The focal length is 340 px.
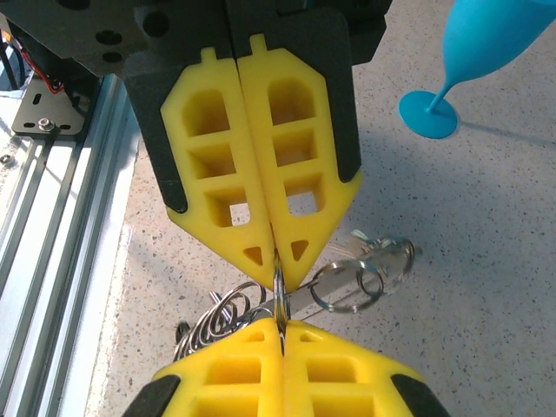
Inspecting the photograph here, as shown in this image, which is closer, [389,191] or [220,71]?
[220,71]

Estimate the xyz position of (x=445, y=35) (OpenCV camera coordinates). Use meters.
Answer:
(0.160, -0.170, 0.324)

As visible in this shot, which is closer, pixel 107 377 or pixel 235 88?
pixel 235 88

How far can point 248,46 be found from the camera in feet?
0.261

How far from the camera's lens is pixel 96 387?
0.847 ft

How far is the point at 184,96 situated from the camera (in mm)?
83

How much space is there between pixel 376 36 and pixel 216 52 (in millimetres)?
66

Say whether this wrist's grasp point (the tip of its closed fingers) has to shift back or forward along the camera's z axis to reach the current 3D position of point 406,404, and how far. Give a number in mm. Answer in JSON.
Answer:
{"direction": "back", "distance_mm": 39}

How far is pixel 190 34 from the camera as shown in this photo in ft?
0.266

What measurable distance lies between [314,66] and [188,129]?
3.5cm

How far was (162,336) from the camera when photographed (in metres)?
0.279

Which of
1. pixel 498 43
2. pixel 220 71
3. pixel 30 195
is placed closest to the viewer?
pixel 220 71

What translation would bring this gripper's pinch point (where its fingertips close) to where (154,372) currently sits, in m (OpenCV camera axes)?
(-0.100, 0.092, 0.174)

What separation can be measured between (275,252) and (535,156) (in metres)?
0.446

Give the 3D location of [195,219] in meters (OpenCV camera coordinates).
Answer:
(-0.022, 0.002, 0.091)

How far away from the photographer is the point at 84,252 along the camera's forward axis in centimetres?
30.4

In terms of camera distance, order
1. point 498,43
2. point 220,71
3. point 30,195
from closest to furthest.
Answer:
point 220,71 → point 498,43 → point 30,195

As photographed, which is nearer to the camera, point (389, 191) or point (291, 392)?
point (291, 392)

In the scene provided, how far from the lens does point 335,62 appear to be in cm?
8.2

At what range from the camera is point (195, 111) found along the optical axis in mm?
86

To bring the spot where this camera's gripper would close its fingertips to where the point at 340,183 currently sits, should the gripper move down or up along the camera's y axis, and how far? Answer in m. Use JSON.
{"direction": "up", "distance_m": 0.042}

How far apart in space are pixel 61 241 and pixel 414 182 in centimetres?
35.7

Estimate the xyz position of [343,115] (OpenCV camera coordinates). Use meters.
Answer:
(0.016, -0.024, 0.085)

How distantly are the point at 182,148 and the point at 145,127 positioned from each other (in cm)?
1.1

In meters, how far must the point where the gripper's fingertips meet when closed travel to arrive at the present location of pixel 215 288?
0.218

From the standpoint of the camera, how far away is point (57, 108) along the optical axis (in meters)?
0.356
